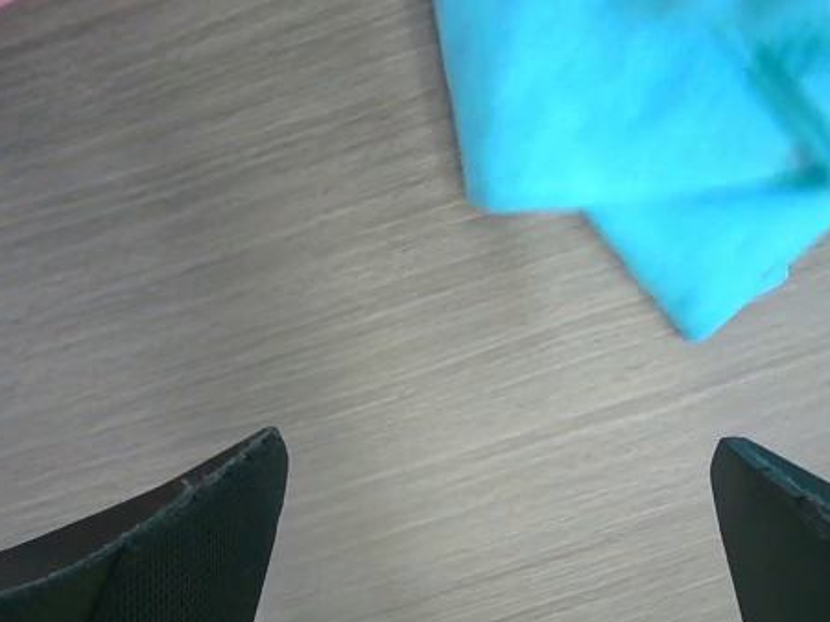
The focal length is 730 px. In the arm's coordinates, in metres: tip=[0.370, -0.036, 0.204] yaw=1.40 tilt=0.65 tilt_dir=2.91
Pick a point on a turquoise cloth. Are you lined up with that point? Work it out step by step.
Turquoise cloth: pixel (714, 82)
Spot straight below the gripper: (490, 305)
Offset right in the image ~ 0.090 m
Offset up in the image ~ 0.095 m
Image right, in the arm's axes = (cos(yaw), sin(yaw)) = (cos(1.40), sin(1.40)) = (0.170, 0.985)
Image up, in the arm's axes = (-sin(yaw), cos(yaw)) = (-0.985, 0.170)
Move = offset right * image right + offset up * image up = 0.090 * (0.170, 0.985) + 0.095 * (-0.985, 0.170) = (-0.078, 0.105) m
Goal = tip + move = (0.370, -0.036) + (-0.078, 0.105) = (0.292, 0.069) m
Length of the move = sqrt((-0.078)**2 + 0.105**2) = 0.131 m
Lined up (within 0.02 m)? 0.131 >= 0.02, so no
